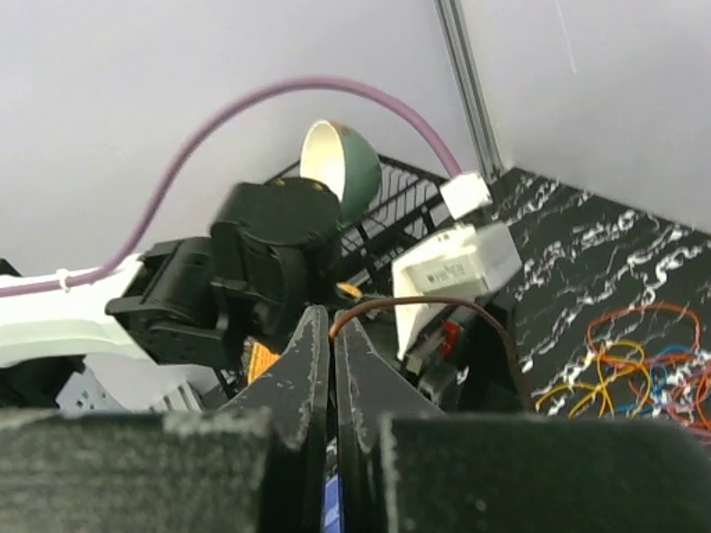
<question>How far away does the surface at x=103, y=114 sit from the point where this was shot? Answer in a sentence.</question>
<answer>Along the camera's viewing axis, the surface at x=103, y=114 is 0.721 meters out.</answer>
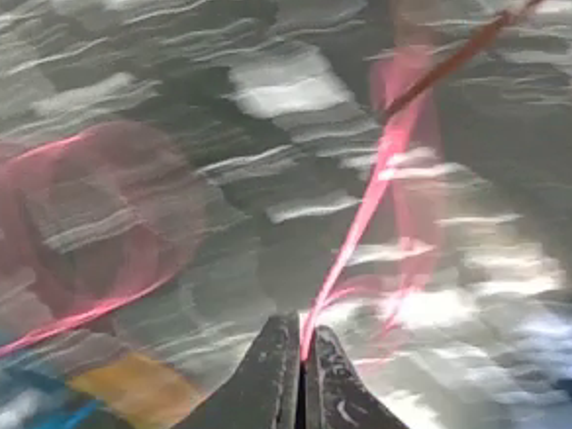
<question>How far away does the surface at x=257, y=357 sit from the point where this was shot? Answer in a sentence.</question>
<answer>Along the camera's viewing axis, the surface at x=257, y=357 is 0.119 meters out.</answer>
